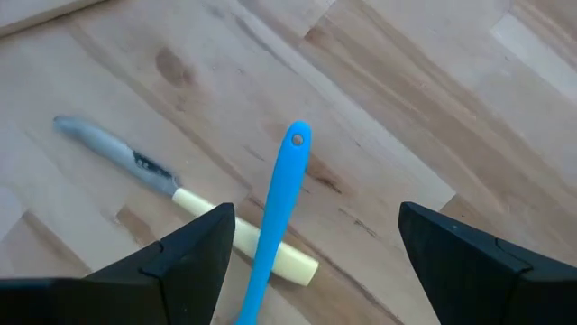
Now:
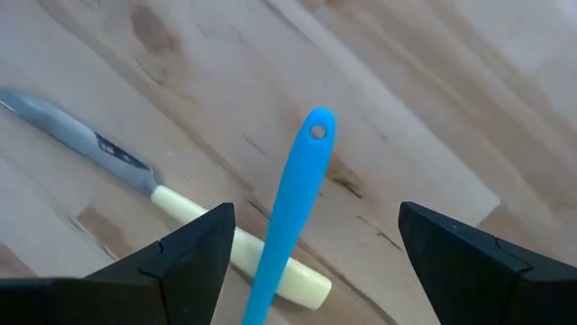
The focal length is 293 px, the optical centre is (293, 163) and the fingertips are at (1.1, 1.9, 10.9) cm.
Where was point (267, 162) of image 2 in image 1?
[262, 166]
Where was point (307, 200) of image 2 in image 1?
[292, 197]
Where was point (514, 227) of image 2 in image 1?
[469, 214]
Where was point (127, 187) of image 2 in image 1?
[153, 190]
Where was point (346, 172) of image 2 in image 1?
[326, 172]
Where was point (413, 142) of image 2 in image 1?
[380, 146]
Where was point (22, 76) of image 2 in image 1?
[72, 106]
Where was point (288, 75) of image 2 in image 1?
[276, 96]
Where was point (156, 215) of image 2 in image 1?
[175, 212]
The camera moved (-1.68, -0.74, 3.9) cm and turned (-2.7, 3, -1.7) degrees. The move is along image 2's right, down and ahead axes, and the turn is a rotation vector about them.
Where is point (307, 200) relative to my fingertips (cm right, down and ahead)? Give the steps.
In image 1: (292, 197)
Lens distortion: small
With the camera's turn undone = (292, 197) rotated by (2.7, -3, 1.7) degrees = (276, 183)
Parallax in x = 276 - 307 = -31 px
Pixels from centre = 276 - 293 = -17 px
Depth = (focal length * move right - pixels from centre * move ahead) / parallax = (293 * (-1.68) - (-17) * 3.9) / (-31) = (-492.24 - (-66.3)) / (-31) = -425.94 / (-31) = 13.7 cm
Right of the camera = (x - centre x) * depth / focal length = (307 - 293) * 13.7 / 293 = 0.7 cm
Down from the camera = (y - centre y) * depth / focal length = (200 - 163) * 13.7 / 293 = 1.7 cm
Offset = (right, down, depth) - fingertips = (0.7, 1.7, 13.7) - (1.1, 1.9, 10.9) = (-0.4, -0.2, 2.8) cm
Between the fingers? no
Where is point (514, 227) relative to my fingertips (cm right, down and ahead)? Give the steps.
In image 1: (469, 214)
Lens distortion: small
With the camera's turn undone = (469, 214) rotated by (2.7, -3, 1.7) degrees = (446, 203)
Parallax in x = 446 - 514 = -68 px
Pixels from centre = 446 - 293 = 153 px
Depth = (focal length * move right - pixels from centre * move ahead) / parallax = (293 * (-1.68) - 153 * 3.9) / (-68) = (-492.24 - 596.7) / (-68) = -1088.94 / (-68) = 16.0 cm
Right of the camera ≈ 12.3 cm
Down from the camera ≈ 3.6 cm
Offset = (right, down, depth) - fingertips = (12.3, 3.6, 16.0) - (1.1, 1.9, 10.9) = (11.2, 1.7, 5.1) cm
Between the fingers? no
